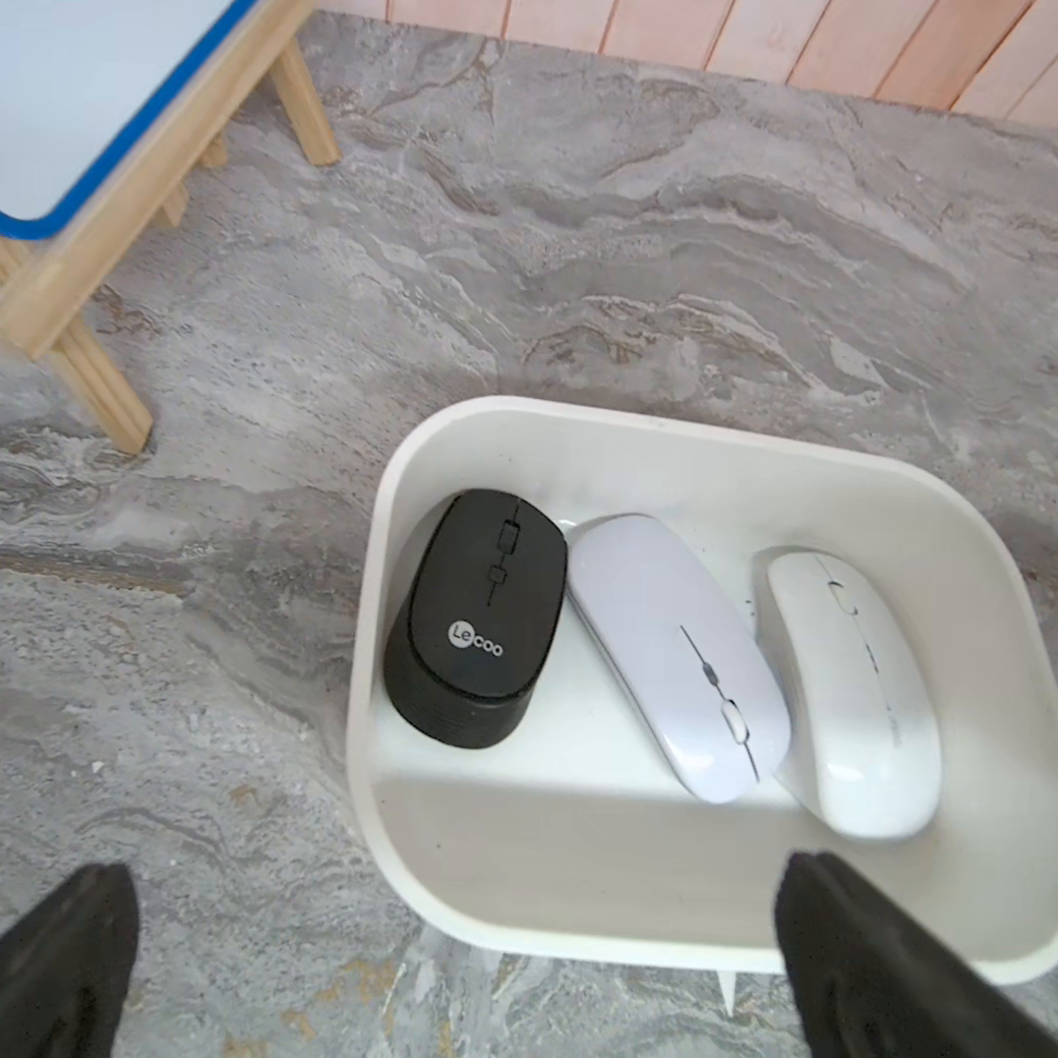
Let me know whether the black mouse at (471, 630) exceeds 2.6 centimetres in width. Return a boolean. true
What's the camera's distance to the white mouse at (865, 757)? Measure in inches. 9.9 inches
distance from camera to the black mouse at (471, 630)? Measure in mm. 245 millimetres
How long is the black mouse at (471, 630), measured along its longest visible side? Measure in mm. 93 millimetres
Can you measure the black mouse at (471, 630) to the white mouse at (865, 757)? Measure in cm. 15.2 centimetres
